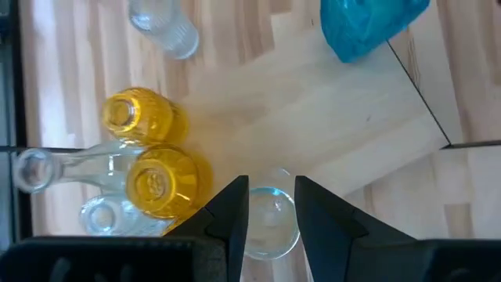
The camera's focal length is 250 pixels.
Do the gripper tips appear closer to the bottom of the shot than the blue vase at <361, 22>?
Yes
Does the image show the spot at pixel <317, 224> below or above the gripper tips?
Below
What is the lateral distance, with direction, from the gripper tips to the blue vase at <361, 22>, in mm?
Right by 83 millimetres
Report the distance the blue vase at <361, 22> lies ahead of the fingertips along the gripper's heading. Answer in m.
0.14 metres
